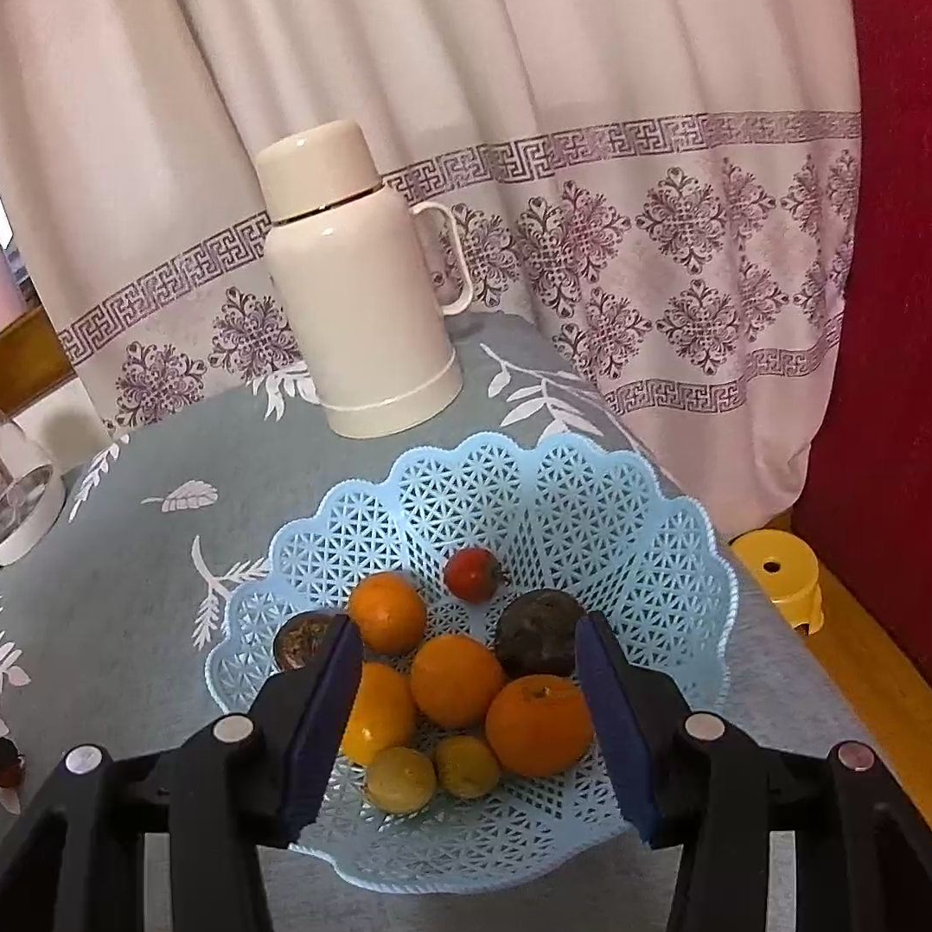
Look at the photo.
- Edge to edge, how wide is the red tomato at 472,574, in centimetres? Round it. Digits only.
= 3
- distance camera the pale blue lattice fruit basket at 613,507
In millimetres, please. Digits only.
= 243
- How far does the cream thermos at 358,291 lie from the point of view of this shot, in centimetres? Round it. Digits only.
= 36
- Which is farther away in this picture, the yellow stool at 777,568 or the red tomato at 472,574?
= yellow stool
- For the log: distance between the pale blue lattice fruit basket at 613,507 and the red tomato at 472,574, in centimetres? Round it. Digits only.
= 7
